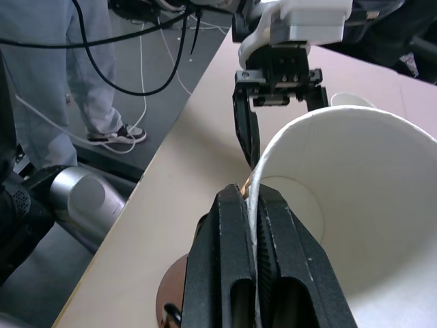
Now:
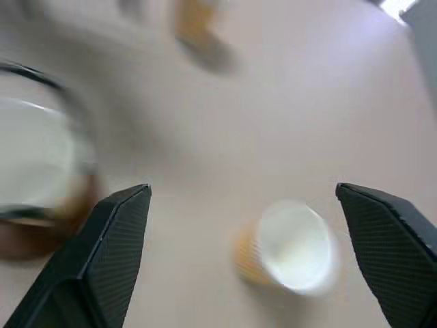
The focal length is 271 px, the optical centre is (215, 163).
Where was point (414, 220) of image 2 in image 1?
on the gripper
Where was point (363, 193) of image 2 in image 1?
on the gripper
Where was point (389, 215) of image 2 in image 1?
on the gripper
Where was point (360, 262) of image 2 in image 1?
on the gripper
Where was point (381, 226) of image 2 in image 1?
on the gripper
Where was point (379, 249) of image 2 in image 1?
on the gripper
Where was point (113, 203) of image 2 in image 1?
on the gripper
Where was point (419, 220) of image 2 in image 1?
on the gripper
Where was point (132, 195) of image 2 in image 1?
on the gripper
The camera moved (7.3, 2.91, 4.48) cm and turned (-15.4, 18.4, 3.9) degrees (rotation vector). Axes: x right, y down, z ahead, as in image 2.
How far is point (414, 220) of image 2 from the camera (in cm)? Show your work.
Same point in image 1: it moves with the camera, so can't triangulate
Depth ≈ 6.8 cm
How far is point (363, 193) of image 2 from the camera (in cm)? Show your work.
Same point in image 1: it moves with the camera, so can't triangulate
Depth ≈ 8.7 cm
